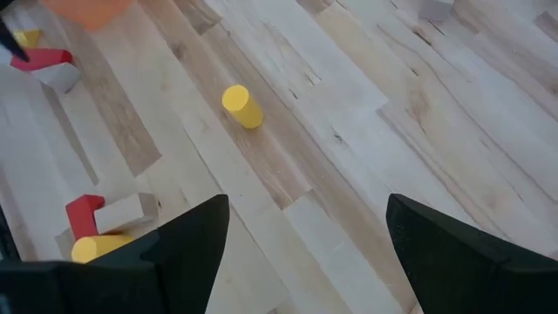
Question: Of point (446, 266) and point (354, 196), which is a longer way from the camera? Use a full sentence.
Answer: Of point (446, 266) and point (354, 196), the one with the larger depth is point (354, 196).

Question: How much distance lies between point (446, 266) and point (474, 260), point to point? I need it in millimeters. Use a full sentence.
Answer: Measured in 3D, the distance from point (446, 266) to point (474, 260) is 11 millimetres.

Question: What's the z-distance of point (222, 137) from the camera? I need it in millimeters. Use a full sentence.
Answer: The estimated depth of point (222, 137) from the camera is 353 millimetres.

Question: the depth at point (140, 200)? I need it in millimeters. Use a full sentence.
Answer: From the lens, point (140, 200) is about 324 millimetres away.

Question: what is distance of point (57, 99) to the camera
I need it in millimeters. Use a full sentence.
Answer: The range from the camera to point (57, 99) is 413 millimetres.

Question: Which is the closer of the two, point (79, 98) or point (474, 260)? Use a full sentence.
Answer: Point (79, 98) and point (474, 260) differ in depth, and the closer of them is point (474, 260).

